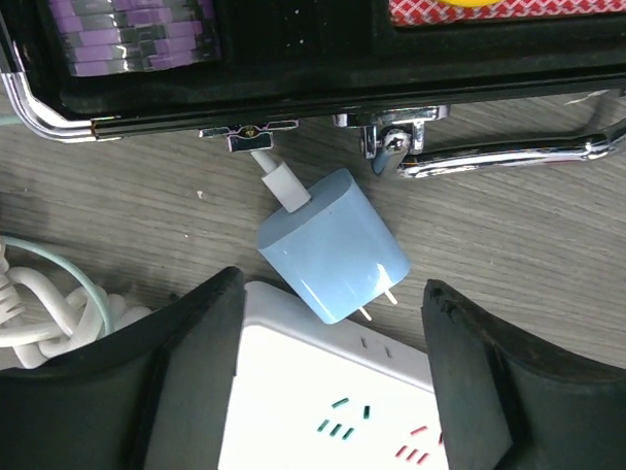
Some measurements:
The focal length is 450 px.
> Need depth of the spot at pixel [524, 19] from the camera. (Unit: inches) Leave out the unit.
5.3
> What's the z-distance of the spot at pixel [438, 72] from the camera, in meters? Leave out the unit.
0.119
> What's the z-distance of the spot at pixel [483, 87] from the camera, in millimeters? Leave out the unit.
126
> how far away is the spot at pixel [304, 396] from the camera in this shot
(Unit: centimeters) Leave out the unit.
17.8
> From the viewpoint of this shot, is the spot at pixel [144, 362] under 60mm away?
Nope.
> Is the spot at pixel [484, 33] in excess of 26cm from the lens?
Nope.
